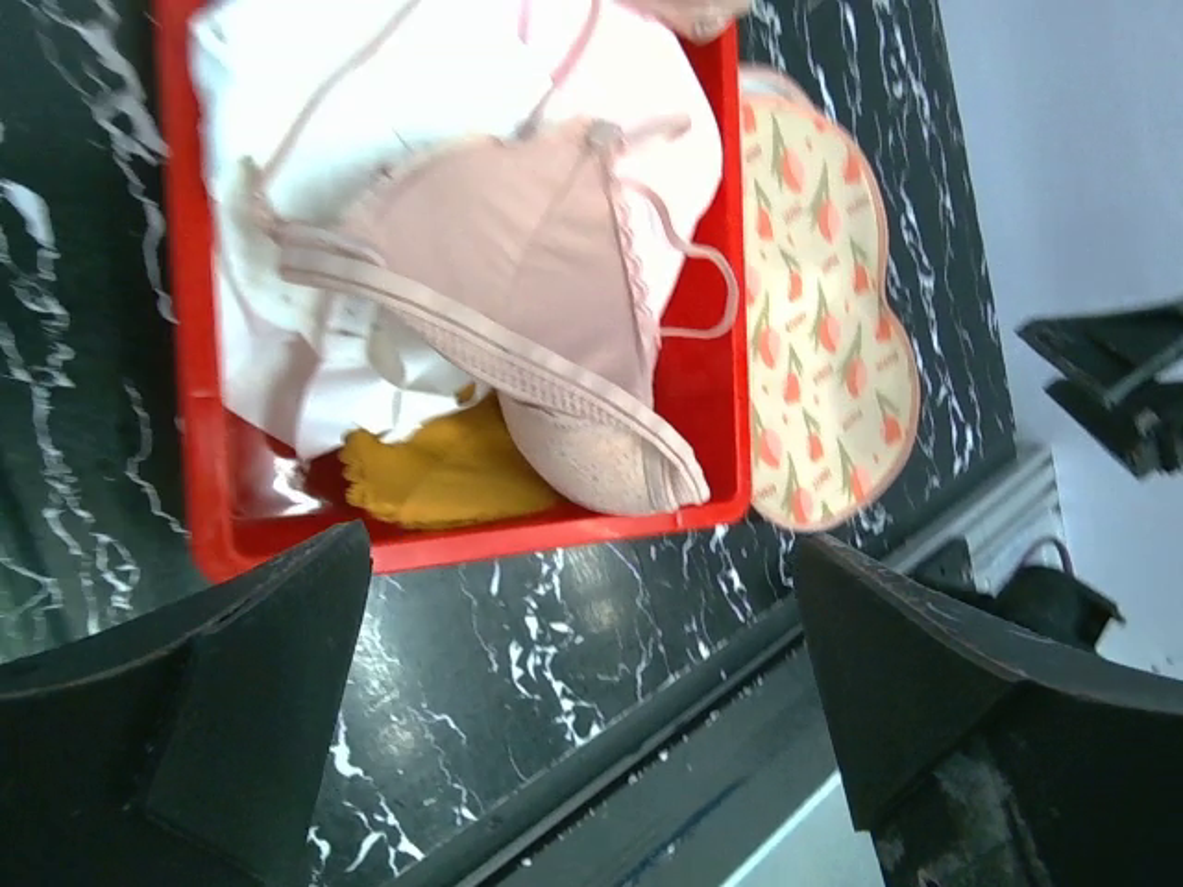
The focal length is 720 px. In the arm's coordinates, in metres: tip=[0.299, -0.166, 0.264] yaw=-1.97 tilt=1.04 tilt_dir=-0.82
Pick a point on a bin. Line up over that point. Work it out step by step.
Bin: pixel (727, 398)
Where the gripper would land: (303, 504)
Error right in the picture ≈ 0.221 m
Error up in the picture ≈ 0.063 m
Picture right, in the arm's axes = (cos(yaw), sin(yaw)) = (cos(-1.97), sin(-1.97)) = (-0.389, -0.921)
Picture up, in the arm's axes = (-sin(yaw), cos(yaw)) = (0.921, -0.389)
Move = error right × picture right + error up × picture up = 0.221 × (-0.389, -0.921) + 0.063 × (0.921, -0.389) = (-0.028, -0.228) m
Goal = tip + move = (0.299, -0.166) + (-0.028, -0.228) = (0.271, -0.394) m
Distance to move = √((-0.028)² + (-0.228)²) = 0.230 m
Lined up to begin with (within 0.02 m)? 0.230 ≥ 0.02, so no
